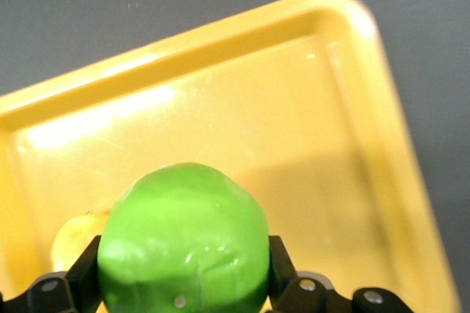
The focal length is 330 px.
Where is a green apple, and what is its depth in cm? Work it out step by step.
Pixel: (183, 251)
Edges: (97, 252), (269, 252)
Apparent span = 269 - 97 = 172 px
Actual span: about 6.6 cm
Distance = focal length * actual span / apparent span = 330 * 6.6 / 172 = 12.7 cm
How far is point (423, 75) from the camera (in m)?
0.247
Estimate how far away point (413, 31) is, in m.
0.248
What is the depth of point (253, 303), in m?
0.120
